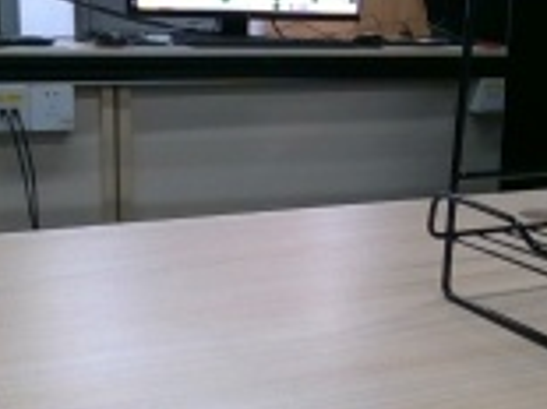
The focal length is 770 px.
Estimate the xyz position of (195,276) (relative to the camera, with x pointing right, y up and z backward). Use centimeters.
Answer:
(-4.4, -4.1, -42.6)

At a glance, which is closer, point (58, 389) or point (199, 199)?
point (58, 389)

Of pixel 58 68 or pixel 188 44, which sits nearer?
pixel 58 68

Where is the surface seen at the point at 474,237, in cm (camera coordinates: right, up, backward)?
(13.6, -2.4, -53.8)

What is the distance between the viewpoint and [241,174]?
1.541 m

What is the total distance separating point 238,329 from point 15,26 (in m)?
1.722

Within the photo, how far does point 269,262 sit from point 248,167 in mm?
1091

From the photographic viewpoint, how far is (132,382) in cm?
29.4

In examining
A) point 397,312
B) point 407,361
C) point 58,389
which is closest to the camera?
point 58,389

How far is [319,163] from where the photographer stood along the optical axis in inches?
62.41

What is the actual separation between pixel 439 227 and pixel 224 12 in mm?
1233

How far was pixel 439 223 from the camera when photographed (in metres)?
0.582

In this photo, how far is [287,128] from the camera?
1.548 metres

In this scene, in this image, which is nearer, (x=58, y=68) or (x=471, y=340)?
(x=471, y=340)

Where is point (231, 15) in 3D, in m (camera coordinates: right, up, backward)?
(-0.097, 0.408, -1.711)

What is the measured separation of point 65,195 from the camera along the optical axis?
1428mm

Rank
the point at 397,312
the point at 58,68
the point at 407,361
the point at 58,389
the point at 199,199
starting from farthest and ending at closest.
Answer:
the point at 199,199, the point at 58,68, the point at 397,312, the point at 407,361, the point at 58,389

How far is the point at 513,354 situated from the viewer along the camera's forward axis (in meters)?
0.341

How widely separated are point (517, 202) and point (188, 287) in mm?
361

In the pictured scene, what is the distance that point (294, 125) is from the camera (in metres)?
1.551

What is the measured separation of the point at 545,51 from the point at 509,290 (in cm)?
120.0

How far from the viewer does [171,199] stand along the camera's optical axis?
4.953 ft

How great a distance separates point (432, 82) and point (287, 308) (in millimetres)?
1312
